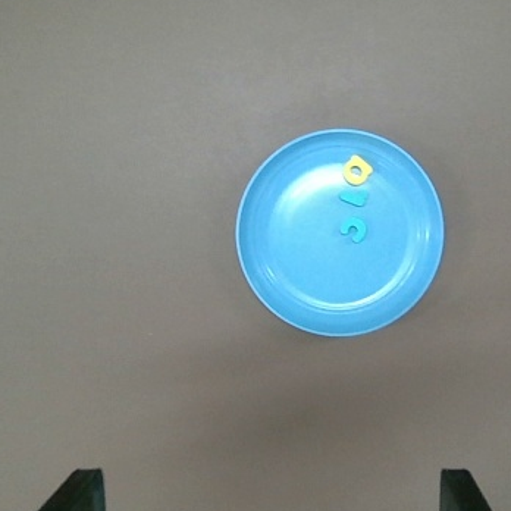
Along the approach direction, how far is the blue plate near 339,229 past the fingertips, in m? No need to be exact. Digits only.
0.40
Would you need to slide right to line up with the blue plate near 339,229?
Yes
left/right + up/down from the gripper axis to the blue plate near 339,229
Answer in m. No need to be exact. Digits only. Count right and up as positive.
[0.04, 0.06]
